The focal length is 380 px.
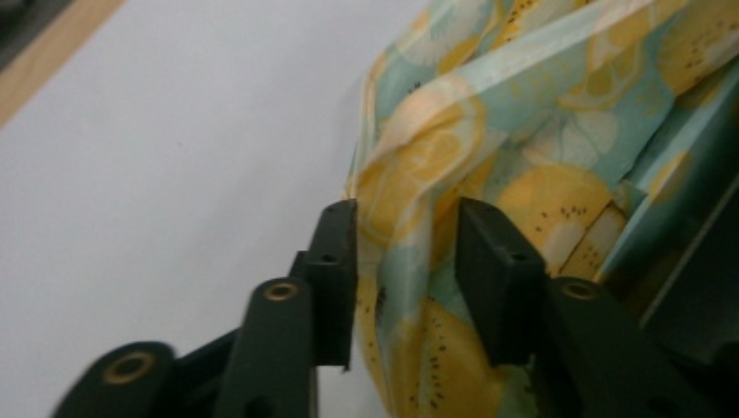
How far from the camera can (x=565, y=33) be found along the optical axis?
0.097 meters

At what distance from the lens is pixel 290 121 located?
0.626 ft

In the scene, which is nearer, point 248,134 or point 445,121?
point 445,121

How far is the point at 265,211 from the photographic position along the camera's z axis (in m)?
0.177

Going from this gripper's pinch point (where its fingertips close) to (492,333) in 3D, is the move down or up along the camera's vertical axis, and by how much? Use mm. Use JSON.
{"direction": "down", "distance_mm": 18}

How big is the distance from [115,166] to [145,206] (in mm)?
34

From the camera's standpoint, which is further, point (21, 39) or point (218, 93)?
point (21, 39)

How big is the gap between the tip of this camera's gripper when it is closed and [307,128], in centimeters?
9.7

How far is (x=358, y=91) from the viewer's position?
0.188m

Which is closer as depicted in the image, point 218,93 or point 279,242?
point 279,242

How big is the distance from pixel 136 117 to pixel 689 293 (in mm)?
269

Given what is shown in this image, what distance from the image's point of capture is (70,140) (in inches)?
8.54

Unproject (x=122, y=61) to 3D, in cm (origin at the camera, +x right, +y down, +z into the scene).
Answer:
(-15.1, -9.0, 22.9)

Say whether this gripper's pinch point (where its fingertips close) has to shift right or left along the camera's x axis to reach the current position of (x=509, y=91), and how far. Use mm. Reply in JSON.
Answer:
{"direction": "right", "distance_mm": 25}

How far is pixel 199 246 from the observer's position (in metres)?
0.178

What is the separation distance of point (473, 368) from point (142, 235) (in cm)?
17.2

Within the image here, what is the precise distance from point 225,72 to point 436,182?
16.9 centimetres

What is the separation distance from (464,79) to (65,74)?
0.263m

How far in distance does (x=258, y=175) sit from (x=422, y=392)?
0.134 metres

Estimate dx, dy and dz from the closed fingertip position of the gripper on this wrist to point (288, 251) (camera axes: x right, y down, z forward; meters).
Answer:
(-0.046, 0.011, 0.055)

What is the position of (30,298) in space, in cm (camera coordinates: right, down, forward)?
(-17.0, 4.5, 18.8)

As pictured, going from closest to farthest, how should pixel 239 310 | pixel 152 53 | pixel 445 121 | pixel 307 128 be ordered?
pixel 445 121 < pixel 239 310 < pixel 307 128 < pixel 152 53

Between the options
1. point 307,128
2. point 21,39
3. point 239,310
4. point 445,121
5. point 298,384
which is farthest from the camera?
point 21,39

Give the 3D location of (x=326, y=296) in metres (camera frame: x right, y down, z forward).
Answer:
(-0.009, 0.017, 0.075)

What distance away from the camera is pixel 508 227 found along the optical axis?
3.33 inches

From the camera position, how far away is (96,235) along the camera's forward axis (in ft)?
0.630

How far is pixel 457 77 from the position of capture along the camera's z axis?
3.76 inches
